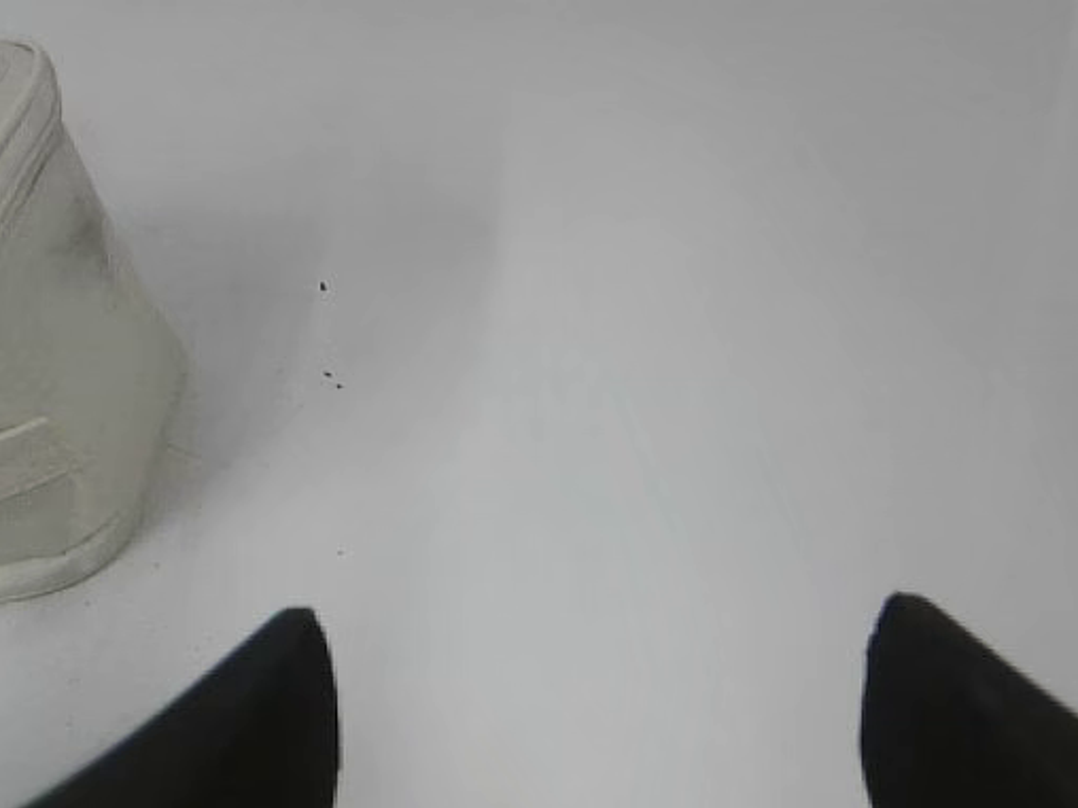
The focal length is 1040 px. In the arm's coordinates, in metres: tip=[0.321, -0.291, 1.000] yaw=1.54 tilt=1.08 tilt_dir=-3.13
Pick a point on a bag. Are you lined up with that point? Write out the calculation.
Bag: pixel (26, 361)
Going straight down, the gripper lands: below the picture
Offset right in the picture ≈ -0.198 m
Offset up in the picture ≈ 0.191 m
Picture right, in the arm's axes = (cos(yaw), sin(yaw)) = (cos(1.54), sin(1.54)) = (0.031, 1.000)
Picture up, in the arm's axes = (-sin(yaw), cos(yaw)) = (-1.000, 0.031)
Move = offset right × picture right + offset up × picture up = -0.198 × (0.031, 1.000) + 0.191 × (-1.000, 0.031) = (-0.197, -0.192) m
Goal = tip + move = (0.321, -0.291) + (-0.197, -0.192) = (0.124, -0.483) m
Distance to move = √((-0.197)² + (-0.192)²) = 0.275 m
Lined up (within 0.02 m)? 0.275 ≥ 0.02, so no
